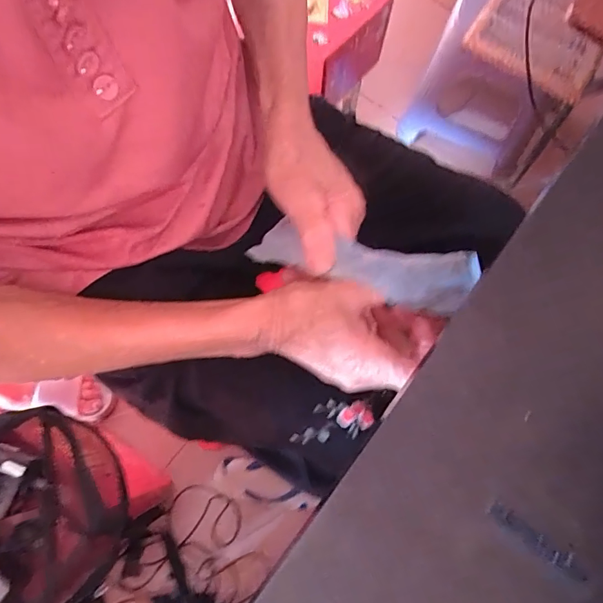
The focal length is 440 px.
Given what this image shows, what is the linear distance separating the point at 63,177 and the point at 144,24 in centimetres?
9.2

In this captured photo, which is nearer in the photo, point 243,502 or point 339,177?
point 339,177

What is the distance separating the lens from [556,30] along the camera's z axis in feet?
2.82

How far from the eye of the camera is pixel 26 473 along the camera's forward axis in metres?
0.56

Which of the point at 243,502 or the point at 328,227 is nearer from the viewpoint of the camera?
the point at 328,227

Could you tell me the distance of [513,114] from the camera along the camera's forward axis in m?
1.10

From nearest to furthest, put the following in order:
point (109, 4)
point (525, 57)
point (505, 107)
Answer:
point (109, 4), point (525, 57), point (505, 107)

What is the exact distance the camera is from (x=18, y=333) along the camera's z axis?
274 mm

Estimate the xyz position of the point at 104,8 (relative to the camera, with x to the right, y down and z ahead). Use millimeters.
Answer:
(-94, -140, 215)

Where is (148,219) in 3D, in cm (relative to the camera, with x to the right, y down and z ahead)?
(-11.7, -6.2, 33.6)

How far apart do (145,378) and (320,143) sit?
0.23 m

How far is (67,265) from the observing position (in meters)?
0.32

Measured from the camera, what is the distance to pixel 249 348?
1.027ft

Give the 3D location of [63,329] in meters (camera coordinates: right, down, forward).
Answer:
(-0.152, 0.018, 0.280)

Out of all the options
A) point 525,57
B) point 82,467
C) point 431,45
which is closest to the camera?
point 82,467

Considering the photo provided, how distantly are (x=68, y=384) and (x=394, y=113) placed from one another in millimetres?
1162

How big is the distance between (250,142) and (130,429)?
73.5 cm

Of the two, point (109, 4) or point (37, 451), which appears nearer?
point (109, 4)

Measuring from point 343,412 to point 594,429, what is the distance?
1.020 ft

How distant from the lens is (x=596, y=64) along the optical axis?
0.84m

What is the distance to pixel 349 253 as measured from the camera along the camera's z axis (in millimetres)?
302

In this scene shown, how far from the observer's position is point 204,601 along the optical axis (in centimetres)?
83.0

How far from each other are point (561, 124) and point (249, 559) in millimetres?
1059
